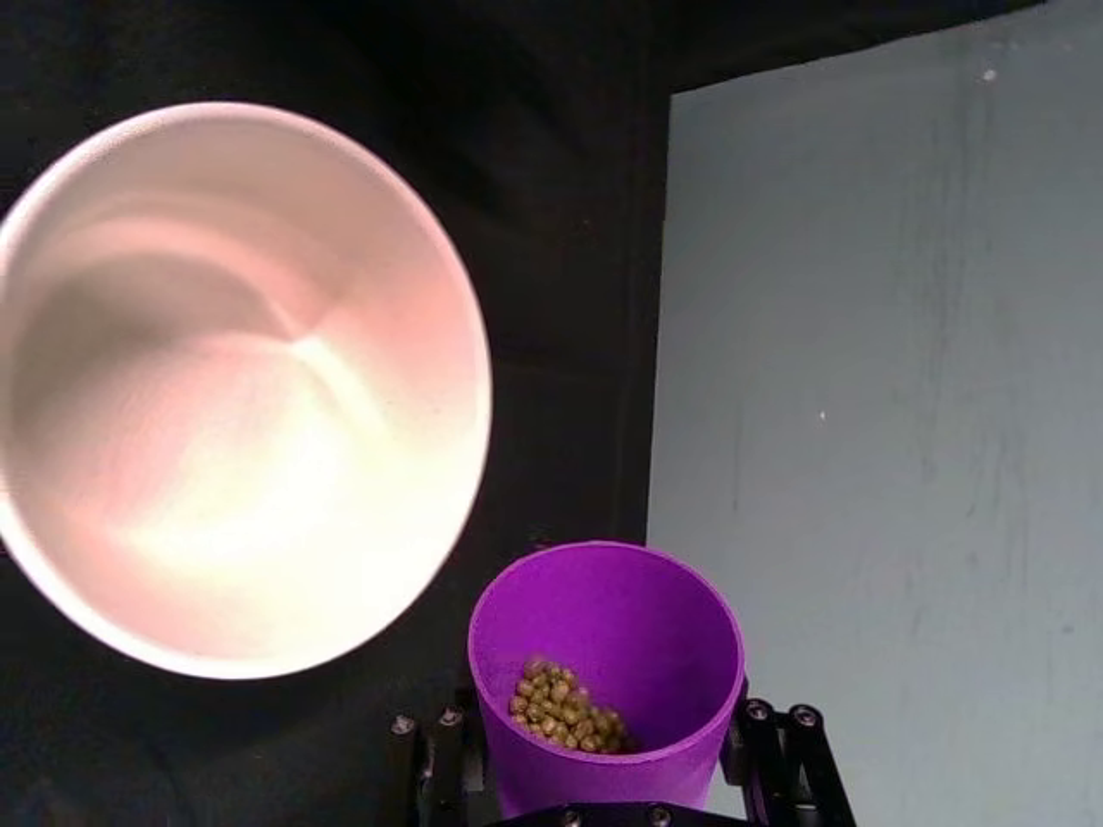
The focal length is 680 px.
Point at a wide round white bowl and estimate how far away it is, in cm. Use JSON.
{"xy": [247, 360], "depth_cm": 22.0}
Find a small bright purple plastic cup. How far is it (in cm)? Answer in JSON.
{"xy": [641, 672], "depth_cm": 16.0}
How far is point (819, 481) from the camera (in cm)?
68.6
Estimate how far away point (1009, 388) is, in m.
0.600
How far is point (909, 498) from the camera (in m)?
0.639
